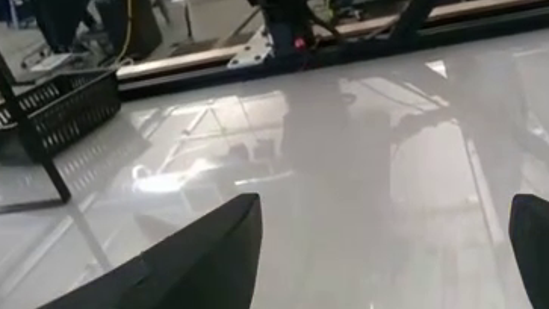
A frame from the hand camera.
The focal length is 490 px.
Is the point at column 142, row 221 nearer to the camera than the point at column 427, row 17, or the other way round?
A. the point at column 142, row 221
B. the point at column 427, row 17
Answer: A.
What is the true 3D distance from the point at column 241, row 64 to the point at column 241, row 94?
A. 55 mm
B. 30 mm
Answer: A.
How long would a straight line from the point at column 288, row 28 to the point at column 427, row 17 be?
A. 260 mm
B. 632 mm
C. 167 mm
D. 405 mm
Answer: C.
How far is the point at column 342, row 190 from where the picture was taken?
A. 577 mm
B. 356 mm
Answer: B.
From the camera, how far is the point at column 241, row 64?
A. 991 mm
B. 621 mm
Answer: B.
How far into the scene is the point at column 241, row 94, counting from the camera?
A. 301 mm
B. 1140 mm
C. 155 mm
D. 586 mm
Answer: D.
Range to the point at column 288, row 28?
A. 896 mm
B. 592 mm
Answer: B.
